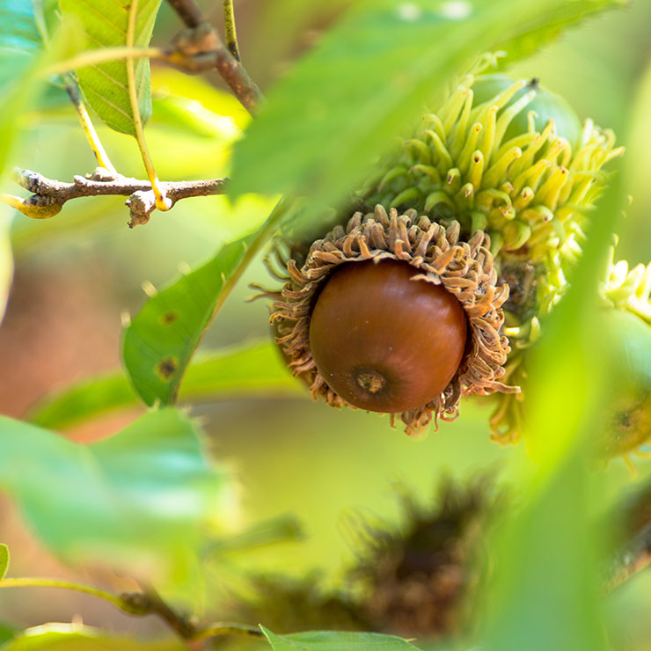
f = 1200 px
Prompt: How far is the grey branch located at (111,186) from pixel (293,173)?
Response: 1.9 inches

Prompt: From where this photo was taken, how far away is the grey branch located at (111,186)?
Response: 6.2 inches

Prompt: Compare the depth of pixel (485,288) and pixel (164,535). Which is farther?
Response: Pixel (485,288)

